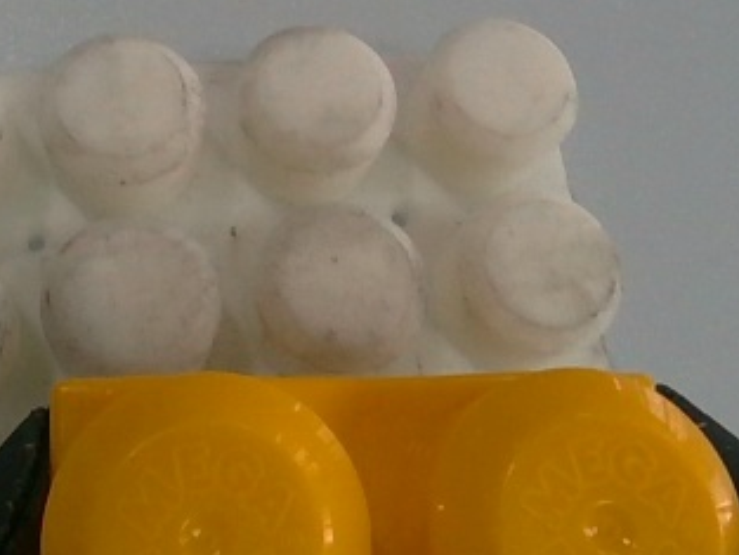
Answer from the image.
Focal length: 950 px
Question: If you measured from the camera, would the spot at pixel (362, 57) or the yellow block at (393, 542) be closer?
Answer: The yellow block at (393, 542) is closer to the camera.

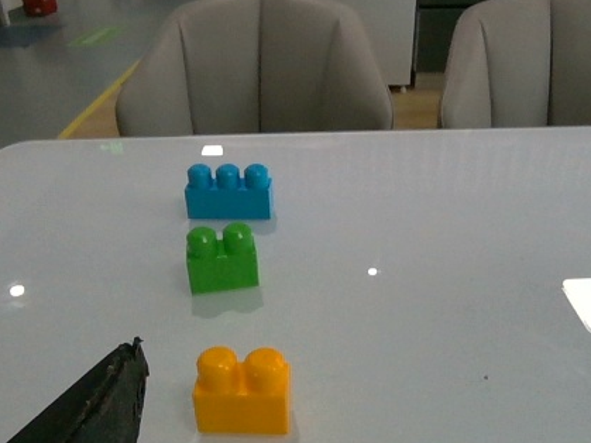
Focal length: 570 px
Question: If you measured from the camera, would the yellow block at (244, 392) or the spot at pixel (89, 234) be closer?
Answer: The yellow block at (244, 392) is closer to the camera.

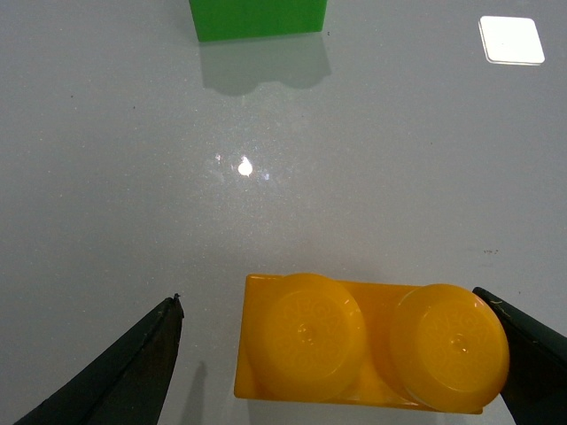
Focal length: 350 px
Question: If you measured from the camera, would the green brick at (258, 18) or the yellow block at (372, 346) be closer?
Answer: The yellow block is closer to the camera.

